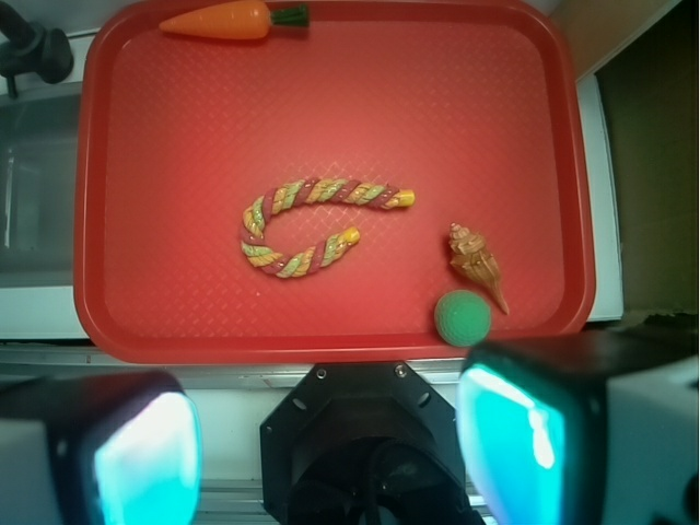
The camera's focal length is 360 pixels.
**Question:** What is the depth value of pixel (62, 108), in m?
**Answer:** About 0.295 meters

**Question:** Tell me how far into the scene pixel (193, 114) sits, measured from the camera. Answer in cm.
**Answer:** About 28.3 centimeters

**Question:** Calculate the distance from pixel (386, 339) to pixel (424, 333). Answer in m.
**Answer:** About 0.031 meters

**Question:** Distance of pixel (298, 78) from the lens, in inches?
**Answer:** About 11.3 inches

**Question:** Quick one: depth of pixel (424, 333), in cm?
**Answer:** About 27.3 centimeters

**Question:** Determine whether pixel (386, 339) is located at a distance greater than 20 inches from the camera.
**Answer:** Nope

